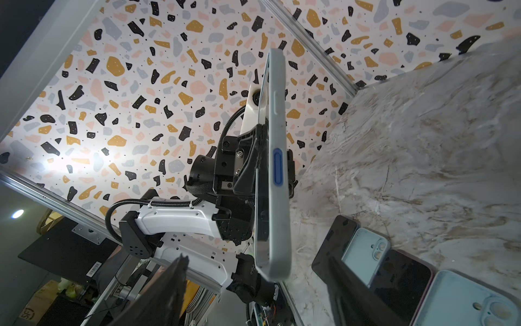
Would cropping away the left half of the photo leave the phone case located at (368, 248) in it? -> yes
If you faced the camera, which of your ears, right or left, would be farther from the phone case located at (368, 248)? -> right
